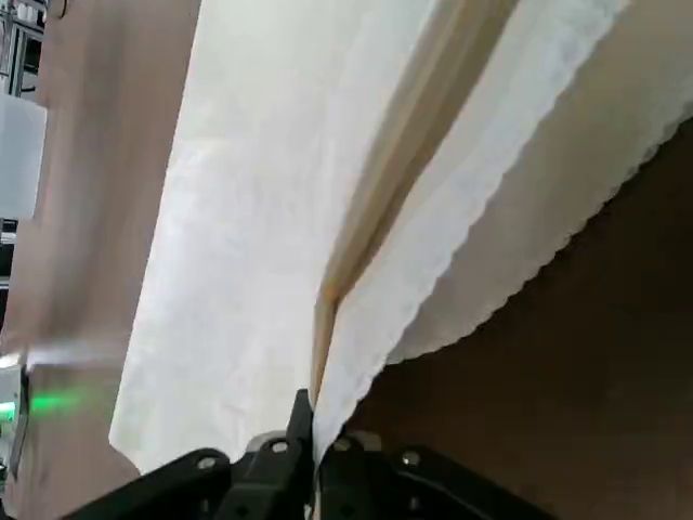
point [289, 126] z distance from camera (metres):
0.28
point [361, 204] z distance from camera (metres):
0.15
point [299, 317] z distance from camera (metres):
0.25
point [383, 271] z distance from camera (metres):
0.15
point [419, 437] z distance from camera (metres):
0.18
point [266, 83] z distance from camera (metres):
0.30
